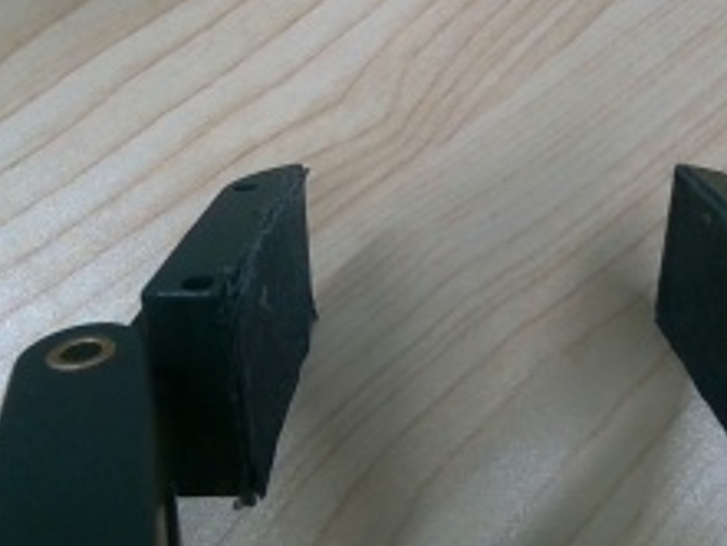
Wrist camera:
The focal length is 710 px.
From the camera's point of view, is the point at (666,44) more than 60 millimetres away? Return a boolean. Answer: true
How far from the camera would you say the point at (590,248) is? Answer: I'd estimate 109 millimetres.
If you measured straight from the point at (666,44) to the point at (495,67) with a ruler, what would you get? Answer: About 32 millimetres apart.
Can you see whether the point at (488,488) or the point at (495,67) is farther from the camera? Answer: The point at (495,67) lies farther out.
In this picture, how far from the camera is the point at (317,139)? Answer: Depth: 122 millimetres.
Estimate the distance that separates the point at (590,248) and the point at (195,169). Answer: About 66 millimetres, straight-line.
